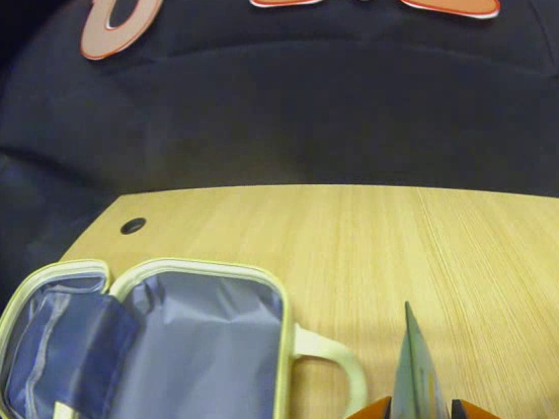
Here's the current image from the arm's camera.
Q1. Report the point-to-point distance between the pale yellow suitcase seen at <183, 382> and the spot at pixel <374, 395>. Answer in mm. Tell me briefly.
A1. Roughly 202 mm in a straight line.

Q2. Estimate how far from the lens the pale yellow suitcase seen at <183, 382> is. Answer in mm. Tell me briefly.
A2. Looks like 294 mm.

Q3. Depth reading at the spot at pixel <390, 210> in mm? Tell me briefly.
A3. Somewhere near 532 mm.

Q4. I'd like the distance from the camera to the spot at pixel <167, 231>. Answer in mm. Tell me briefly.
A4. Estimated at 570 mm.

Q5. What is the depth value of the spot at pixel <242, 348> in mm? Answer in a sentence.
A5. It's 322 mm away.

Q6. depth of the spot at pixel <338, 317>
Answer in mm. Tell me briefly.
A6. Looks like 346 mm.

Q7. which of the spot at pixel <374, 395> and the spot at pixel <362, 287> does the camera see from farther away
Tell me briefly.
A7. Probably the spot at pixel <362, 287>.

